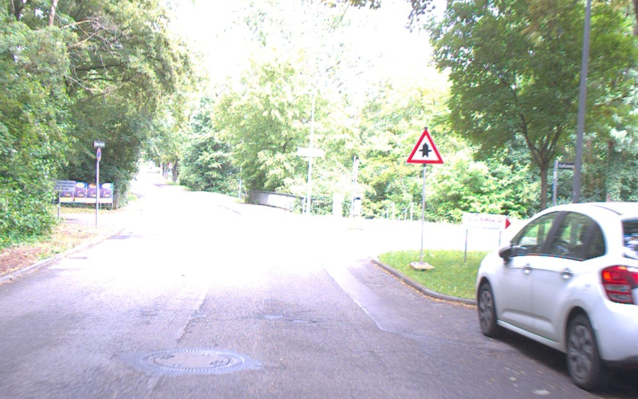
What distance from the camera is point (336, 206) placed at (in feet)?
140

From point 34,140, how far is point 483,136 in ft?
38.3

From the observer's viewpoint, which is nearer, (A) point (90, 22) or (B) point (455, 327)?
(B) point (455, 327)

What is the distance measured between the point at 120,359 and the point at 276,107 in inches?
1940

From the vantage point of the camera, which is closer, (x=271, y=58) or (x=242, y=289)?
(x=242, y=289)

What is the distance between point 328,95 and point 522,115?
126 ft

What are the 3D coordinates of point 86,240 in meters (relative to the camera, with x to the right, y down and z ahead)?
(-6.52, 1.09, 22.69)

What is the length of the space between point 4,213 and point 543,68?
42.9ft

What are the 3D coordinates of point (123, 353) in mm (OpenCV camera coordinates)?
(-1847, 1386, 7665)

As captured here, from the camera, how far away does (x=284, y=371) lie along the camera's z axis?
276 inches

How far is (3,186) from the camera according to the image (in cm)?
1852

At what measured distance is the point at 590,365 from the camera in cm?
688

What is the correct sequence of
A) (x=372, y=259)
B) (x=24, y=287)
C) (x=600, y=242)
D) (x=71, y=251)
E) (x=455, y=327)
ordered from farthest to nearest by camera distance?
1. (x=372, y=259)
2. (x=71, y=251)
3. (x=24, y=287)
4. (x=455, y=327)
5. (x=600, y=242)

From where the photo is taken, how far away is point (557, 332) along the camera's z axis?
24.6ft

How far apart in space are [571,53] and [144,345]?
638 inches

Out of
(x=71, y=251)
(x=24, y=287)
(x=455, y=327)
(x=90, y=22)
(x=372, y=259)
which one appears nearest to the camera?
(x=455, y=327)

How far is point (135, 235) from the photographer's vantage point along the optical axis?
1041 inches

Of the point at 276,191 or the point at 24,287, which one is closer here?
the point at 24,287

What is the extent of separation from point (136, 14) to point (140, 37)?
165 centimetres

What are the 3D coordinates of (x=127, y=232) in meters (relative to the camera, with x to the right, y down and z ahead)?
(-6.66, 1.11, 28.24)

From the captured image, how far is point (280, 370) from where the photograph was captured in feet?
23.1

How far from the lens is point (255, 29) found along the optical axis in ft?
216

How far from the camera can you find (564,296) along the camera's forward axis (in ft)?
24.0
